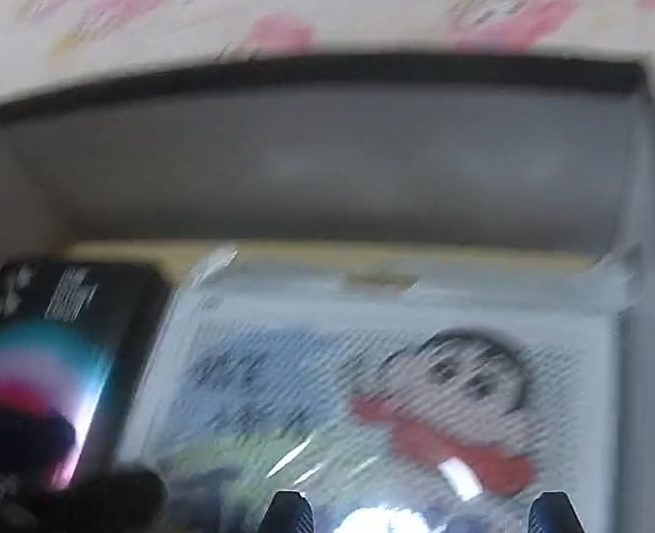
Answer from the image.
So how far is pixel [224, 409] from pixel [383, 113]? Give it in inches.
4.7 inches
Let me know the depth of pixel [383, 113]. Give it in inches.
8.6 inches
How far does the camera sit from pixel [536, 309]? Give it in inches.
7.8 inches
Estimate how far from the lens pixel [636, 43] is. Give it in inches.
12.1 inches
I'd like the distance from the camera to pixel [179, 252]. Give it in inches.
10.8 inches
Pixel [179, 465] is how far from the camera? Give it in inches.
7.9 inches
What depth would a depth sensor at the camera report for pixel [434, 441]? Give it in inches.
7.0 inches
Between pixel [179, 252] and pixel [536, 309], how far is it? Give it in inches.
6.2 inches
